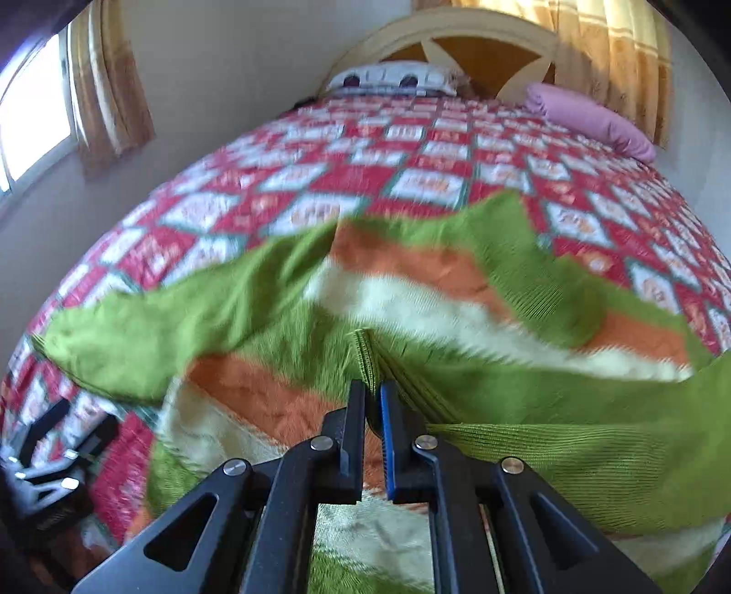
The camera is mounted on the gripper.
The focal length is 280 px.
Depth of the striped sweater at [410, 293] from the viewer?
Options: 11.7 cm | 18.1 cm | 4.9 cm | 7.6 cm
Answer: 18.1 cm
How far off is pixel [336, 481] from the striped sweater at [410, 293]?
Options: 26.0 cm | 7.0 cm | 3.6 cm | 13.5 cm
Answer: 13.5 cm
Tell me the distance from the viewpoint to pixel [264, 112].
Options: 67.2 cm | 141.9 cm | 15.1 cm | 31.8 cm
Answer: 141.9 cm
What depth would a depth sensor at the camera report for pixel [431, 98]?
Options: 82.9 cm | 123.9 cm
Answer: 82.9 cm
the depth at pixel [220, 457]?
Options: 12.1 cm | 23.8 cm
Answer: 12.1 cm
Could you check which is nearer to the camera, pixel [142, 272] or pixel [495, 384]?
Options: pixel [142, 272] | pixel [495, 384]
Answer: pixel [495, 384]
Is it pixel [336, 481] or pixel [474, 359] that's closer to the camera?
Options: pixel [474, 359] | pixel [336, 481]
Answer: pixel [336, 481]
